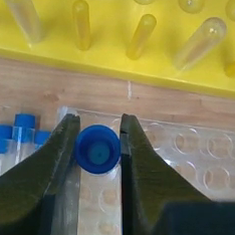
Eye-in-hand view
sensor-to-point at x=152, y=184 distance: 8.9 cm
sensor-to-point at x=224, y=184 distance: 27.9 cm
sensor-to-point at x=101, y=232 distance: 27.3 cm
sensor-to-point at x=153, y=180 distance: 9.1 cm
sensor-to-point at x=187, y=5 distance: 27.7 cm
